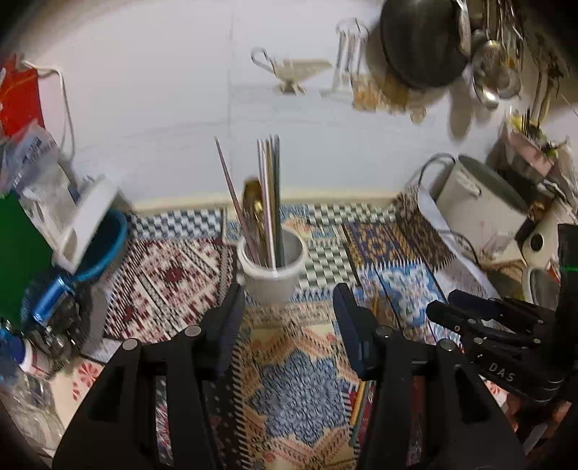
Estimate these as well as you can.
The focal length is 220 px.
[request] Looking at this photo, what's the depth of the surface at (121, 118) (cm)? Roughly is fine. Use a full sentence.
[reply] In camera coordinates, the surface at (121, 118) has a depth of 27 centimeters.
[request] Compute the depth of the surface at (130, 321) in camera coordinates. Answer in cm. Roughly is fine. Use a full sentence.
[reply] From where the picture was taken, the surface at (130, 321) is about 27 centimeters away.
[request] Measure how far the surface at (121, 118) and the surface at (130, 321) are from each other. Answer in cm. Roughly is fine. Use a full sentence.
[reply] distance from the surface at (121, 118) to the surface at (130, 321) is roughly 35 centimeters
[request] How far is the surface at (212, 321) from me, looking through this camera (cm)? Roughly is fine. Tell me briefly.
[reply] The scene depth at the surface at (212, 321) is 8 centimeters.
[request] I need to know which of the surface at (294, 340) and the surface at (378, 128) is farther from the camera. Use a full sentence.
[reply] Checking the surface at (294, 340) against the surface at (378, 128), the farther from the camera turns out to be the surface at (378, 128).
